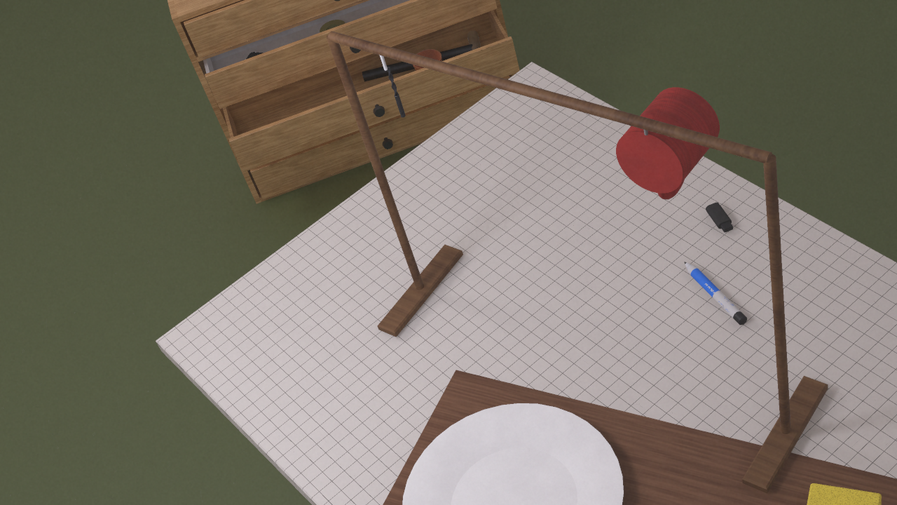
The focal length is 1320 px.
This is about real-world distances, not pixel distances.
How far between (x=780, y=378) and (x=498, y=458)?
1.152ft

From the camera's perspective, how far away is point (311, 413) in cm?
169.6

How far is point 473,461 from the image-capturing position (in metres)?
1.583

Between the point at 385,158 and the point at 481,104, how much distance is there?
139.4 centimetres

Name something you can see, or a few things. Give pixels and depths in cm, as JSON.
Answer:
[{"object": "mug", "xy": [665, 153], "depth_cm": 128.3}, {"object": "marker", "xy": [716, 294], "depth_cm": 166.7}]

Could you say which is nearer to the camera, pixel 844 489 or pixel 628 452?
pixel 844 489

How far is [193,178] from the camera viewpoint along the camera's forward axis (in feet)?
11.584

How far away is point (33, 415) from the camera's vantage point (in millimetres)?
3073

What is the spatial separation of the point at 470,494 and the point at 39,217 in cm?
233.3

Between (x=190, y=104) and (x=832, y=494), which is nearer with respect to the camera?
(x=832, y=494)

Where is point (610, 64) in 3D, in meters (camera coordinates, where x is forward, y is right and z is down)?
(3.472, 0.426, -0.492)

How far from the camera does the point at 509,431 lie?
1594 mm

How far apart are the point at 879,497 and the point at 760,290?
1.155ft

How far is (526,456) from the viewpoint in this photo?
157.2 centimetres

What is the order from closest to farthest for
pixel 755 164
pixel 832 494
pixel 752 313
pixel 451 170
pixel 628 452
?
pixel 832 494
pixel 628 452
pixel 752 313
pixel 451 170
pixel 755 164

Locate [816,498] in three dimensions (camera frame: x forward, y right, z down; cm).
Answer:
(141.3, 39.4, 26.3)

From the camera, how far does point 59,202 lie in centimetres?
358.6

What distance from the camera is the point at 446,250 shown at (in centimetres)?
182.1
